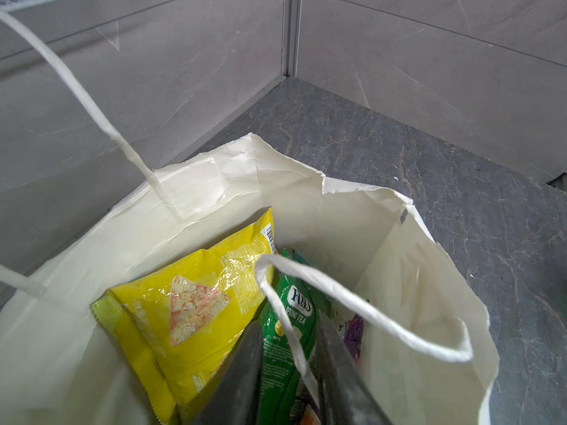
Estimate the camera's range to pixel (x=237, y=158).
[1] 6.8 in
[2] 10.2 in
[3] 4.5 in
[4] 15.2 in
[1]
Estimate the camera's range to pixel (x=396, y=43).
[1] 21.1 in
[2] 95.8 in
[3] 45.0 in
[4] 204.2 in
[1]
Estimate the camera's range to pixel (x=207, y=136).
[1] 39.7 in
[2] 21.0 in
[2]
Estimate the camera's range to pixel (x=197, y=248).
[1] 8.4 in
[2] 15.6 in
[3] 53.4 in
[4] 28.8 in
[1]
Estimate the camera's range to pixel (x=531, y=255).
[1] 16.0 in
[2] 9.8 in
[1]
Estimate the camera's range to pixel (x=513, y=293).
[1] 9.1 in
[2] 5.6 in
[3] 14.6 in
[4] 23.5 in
[3]
